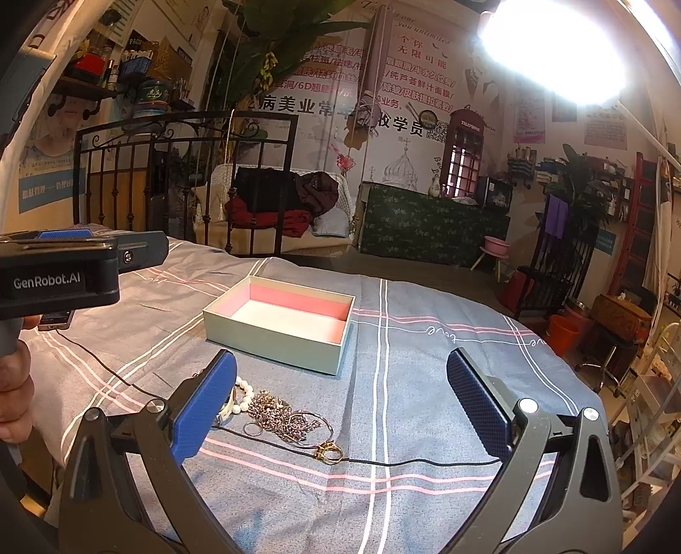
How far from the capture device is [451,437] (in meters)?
0.230

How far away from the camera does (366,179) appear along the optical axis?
9.349 ft

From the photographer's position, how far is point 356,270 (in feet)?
7.405

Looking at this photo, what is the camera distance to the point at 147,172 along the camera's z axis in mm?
941

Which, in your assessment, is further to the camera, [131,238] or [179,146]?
[179,146]

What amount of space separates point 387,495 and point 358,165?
298.5 cm

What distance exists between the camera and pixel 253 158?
2548 millimetres

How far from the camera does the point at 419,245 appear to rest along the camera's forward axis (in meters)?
2.742

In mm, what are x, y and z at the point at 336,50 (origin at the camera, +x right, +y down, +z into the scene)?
(-39, -2584, 2185)

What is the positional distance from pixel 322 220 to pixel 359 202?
1.101 m

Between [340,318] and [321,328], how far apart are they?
0.047 metres

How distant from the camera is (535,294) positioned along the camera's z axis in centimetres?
173.4

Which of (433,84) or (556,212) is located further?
(433,84)

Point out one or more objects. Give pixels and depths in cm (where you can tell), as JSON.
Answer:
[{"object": "box", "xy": [277, 341], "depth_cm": 32.1}, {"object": "gold ring", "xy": [327, 451]}, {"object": "chains", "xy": [280, 416]}]

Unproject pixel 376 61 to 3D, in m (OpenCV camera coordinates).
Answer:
(0.387, -2.285, 2.091)

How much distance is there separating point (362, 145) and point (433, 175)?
0.956 meters

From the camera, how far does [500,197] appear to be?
9.283 feet

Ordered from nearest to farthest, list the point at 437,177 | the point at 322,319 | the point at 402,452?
the point at 402,452, the point at 322,319, the point at 437,177
